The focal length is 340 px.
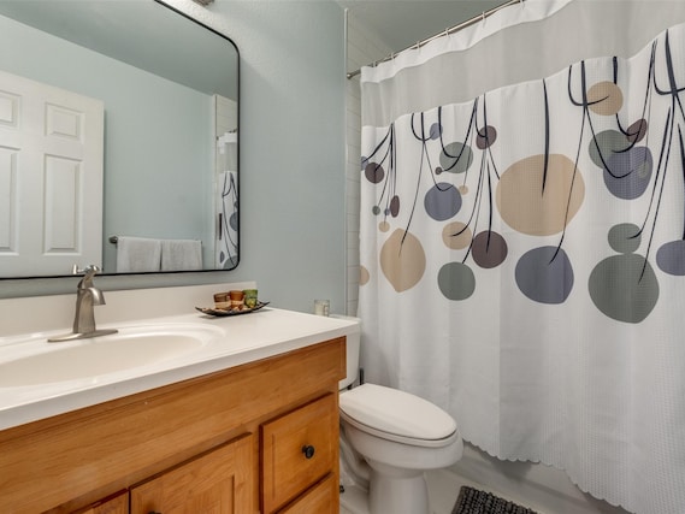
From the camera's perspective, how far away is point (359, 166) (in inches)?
76.6

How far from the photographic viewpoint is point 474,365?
1.46 metres

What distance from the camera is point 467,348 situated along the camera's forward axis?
147cm

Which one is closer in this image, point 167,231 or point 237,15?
point 167,231

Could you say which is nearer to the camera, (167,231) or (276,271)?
(167,231)

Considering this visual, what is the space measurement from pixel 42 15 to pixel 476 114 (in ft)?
4.83

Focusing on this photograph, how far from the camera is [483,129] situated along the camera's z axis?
144cm

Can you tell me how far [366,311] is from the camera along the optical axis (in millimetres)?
1775

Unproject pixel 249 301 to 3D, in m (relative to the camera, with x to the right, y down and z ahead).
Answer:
(-0.32, 0.15, 1.15)

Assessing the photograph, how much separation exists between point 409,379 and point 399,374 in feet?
0.19

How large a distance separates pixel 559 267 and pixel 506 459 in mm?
792

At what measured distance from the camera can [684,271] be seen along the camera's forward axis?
41.5 inches

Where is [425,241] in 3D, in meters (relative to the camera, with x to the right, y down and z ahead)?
(0.38, -0.07, 1.60)

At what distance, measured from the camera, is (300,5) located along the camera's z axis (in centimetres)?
159

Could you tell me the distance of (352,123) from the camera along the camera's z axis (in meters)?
1.89

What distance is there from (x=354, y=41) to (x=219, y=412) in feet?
6.58

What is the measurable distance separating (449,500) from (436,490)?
0.07 m

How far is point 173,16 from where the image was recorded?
3.66ft

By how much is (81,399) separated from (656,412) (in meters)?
1.50

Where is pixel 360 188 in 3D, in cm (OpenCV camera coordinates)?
(10, -37, 187)
